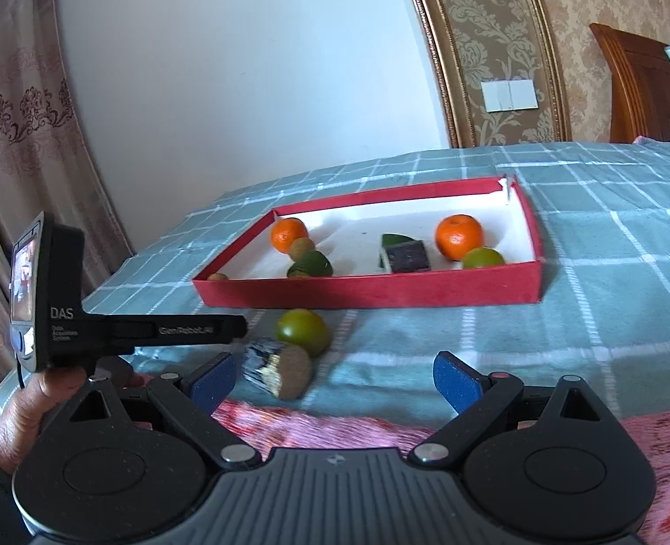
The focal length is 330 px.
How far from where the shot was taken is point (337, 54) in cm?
81.6

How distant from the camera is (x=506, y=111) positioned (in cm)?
76.9

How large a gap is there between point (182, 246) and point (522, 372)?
561 mm

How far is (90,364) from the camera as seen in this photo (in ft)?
0.557

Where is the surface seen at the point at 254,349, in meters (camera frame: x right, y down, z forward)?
(-0.049, 0.047, 0.194)

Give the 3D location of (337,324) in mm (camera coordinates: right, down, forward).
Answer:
(2, 40, 250)

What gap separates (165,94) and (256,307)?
1.009m

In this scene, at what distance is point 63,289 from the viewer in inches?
5.40

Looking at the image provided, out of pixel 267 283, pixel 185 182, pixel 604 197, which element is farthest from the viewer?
pixel 185 182

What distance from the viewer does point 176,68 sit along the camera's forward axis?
851 mm

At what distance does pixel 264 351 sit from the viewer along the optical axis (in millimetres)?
188

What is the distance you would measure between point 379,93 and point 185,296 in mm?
805

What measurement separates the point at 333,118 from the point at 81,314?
91.8 cm

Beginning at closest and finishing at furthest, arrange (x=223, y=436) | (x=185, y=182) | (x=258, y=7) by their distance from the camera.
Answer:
(x=223, y=436), (x=258, y=7), (x=185, y=182)

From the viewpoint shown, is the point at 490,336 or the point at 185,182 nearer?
the point at 490,336

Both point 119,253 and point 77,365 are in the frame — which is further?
point 119,253

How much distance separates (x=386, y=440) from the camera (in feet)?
0.445

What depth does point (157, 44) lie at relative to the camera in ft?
2.634

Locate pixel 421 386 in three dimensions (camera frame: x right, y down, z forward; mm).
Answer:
(50, 65, 177)

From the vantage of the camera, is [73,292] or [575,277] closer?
[73,292]

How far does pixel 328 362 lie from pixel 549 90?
1.015 m

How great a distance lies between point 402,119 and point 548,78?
49.4 centimetres

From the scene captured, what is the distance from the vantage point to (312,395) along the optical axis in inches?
7.58
